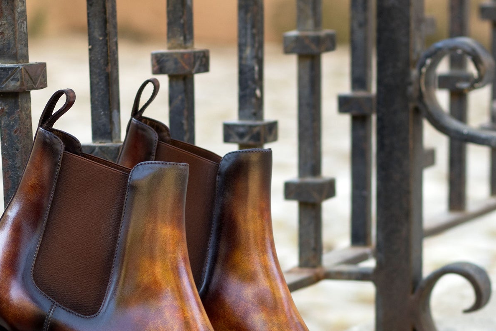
Q: Give your best guess for how wide the boot pull tab loop at column 52, row 105 is. (Unit: centimeters) Number only.
A: 1.4
Q: Check the length of the boot pull tab loop at column 52, row 105. (Unit: centimeters) Number only.
A: 3.3
Q: So how far away from us is the boot pull tab loop at column 52, row 105 in this picture, in centimeters? Number only.
A: 91.3
